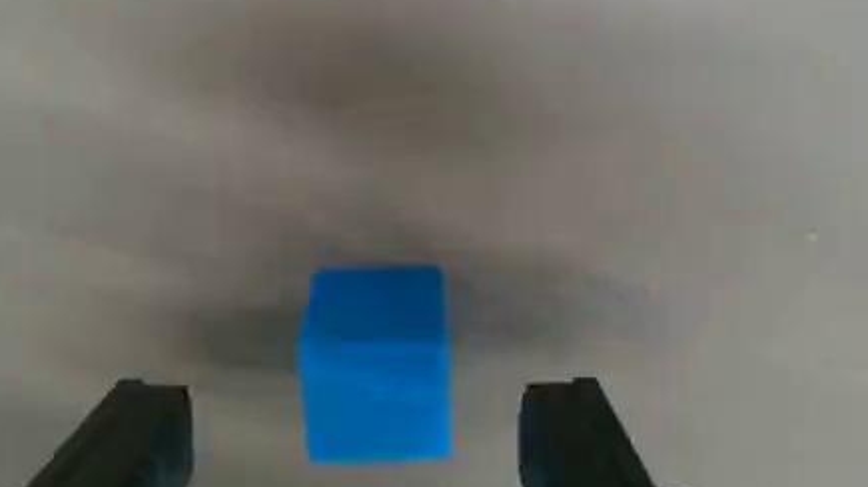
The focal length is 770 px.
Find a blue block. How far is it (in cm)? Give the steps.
Position in the image: (380, 364)
Edges: (371, 269), (377, 464)
Apparent size = √((377 − 371)² + (464 − 269)²) = 195 px
Actual size ≈ 4.8 cm
Depth = focal length × actual size ÷ apparent size = 770 × 4.8 ÷ 195 = 19.0 cm
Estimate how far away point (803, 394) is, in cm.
22.1
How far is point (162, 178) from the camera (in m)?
0.197
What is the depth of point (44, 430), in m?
0.224
